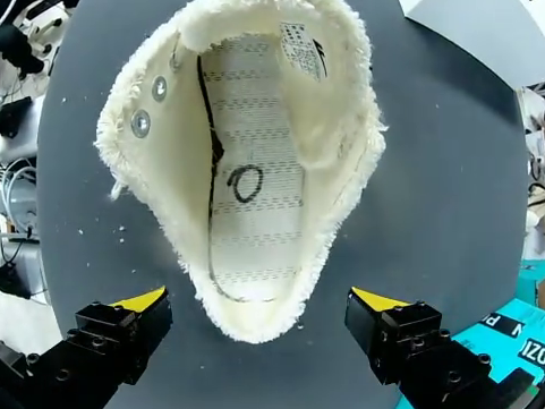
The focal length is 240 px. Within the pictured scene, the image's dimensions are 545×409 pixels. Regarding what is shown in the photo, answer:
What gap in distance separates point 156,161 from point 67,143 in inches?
5.79

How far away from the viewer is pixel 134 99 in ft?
0.218

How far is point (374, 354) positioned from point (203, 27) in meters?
0.147

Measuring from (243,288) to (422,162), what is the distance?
0.188 m

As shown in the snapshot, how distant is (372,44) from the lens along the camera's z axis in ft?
0.578

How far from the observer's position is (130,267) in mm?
158

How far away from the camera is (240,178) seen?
0.156 metres

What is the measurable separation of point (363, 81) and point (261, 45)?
0.138m

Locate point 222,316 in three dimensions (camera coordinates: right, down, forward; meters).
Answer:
(-0.030, 0.068, 0.131)

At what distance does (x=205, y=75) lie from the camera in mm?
150

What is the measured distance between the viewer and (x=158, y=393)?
0.541 feet

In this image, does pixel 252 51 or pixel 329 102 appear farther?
pixel 252 51

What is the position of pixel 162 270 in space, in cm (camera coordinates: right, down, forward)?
(-8.2, 4.9, 16.2)

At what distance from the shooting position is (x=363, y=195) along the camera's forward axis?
18.0 centimetres

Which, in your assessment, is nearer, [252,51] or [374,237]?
[252,51]

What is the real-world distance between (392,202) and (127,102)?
0.639 ft

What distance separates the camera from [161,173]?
0.294ft

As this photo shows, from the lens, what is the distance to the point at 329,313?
182mm

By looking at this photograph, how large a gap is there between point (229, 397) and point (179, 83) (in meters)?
0.257

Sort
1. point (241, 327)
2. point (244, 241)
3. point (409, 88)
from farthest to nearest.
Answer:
1. point (409, 88)
2. point (244, 241)
3. point (241, 327)

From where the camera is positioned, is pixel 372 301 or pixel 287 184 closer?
pixel 372 301

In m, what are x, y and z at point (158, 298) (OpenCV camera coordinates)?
(-0.049, 0.040, 0.089)

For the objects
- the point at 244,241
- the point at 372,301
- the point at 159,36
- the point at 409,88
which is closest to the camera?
the point at 159,36
